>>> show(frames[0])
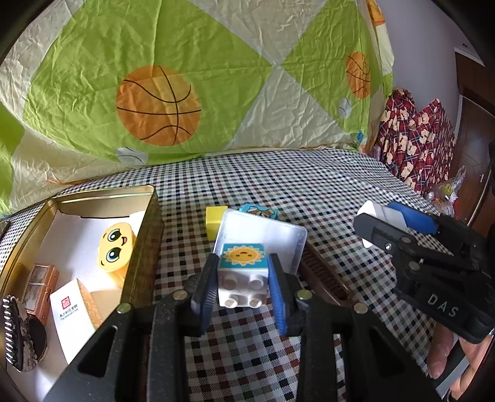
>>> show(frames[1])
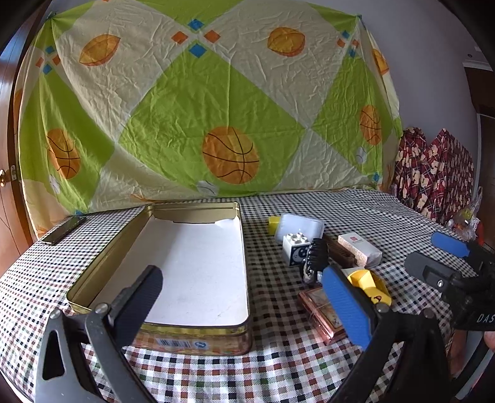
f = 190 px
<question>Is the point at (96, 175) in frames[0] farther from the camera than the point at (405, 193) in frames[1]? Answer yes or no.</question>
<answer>No</answer>
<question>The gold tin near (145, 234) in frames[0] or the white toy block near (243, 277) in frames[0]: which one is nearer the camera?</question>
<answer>white toy block</answer>
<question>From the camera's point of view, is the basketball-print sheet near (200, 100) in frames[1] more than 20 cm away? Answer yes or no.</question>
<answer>Yes</answer>
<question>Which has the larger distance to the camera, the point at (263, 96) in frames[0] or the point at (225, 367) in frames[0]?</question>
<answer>point at (263, 96) in frames[0]</answer>
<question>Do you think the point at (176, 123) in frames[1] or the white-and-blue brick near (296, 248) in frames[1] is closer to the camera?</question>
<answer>white-and-blue brick near (296, 248) in frames[1]</answer>
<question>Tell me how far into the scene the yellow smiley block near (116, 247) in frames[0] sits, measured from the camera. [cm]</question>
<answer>14.0</answer>
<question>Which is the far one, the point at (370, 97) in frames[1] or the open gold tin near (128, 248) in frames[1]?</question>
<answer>point at (370, 97) in frames[1]</answer>
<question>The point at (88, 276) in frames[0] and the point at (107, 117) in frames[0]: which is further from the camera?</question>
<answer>point at (107, 117) in frames[0]</answer>
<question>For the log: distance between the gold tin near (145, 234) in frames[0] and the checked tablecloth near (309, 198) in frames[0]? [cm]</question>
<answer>24.0</answer>
